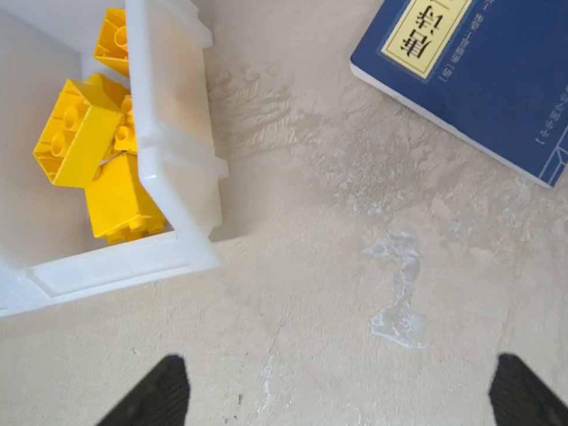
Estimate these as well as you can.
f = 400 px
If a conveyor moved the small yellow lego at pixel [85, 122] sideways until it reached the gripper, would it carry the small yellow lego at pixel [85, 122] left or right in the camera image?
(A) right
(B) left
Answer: A
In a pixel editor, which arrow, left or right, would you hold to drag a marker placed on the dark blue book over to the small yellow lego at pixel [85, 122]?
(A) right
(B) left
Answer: B
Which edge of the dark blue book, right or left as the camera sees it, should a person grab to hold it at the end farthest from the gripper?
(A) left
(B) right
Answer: B
